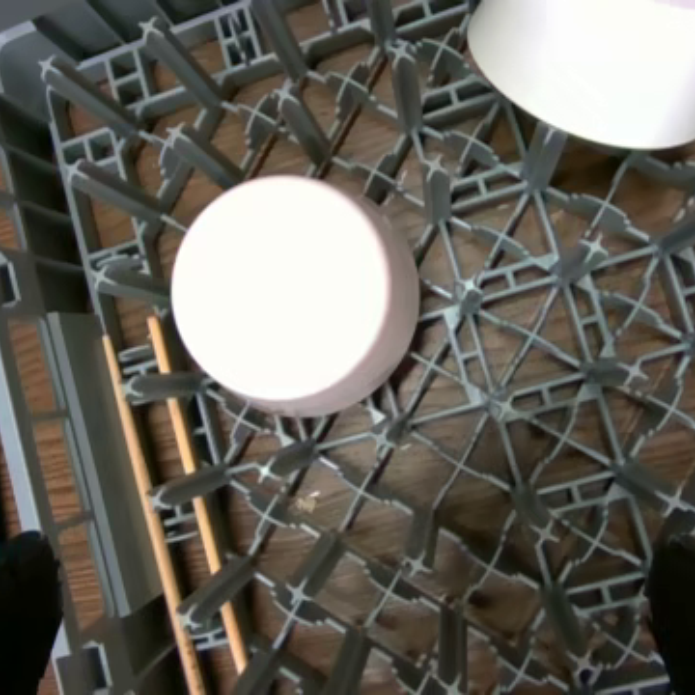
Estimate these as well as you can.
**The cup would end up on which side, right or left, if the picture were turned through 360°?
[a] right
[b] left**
a

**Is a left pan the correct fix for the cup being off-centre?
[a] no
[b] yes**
a

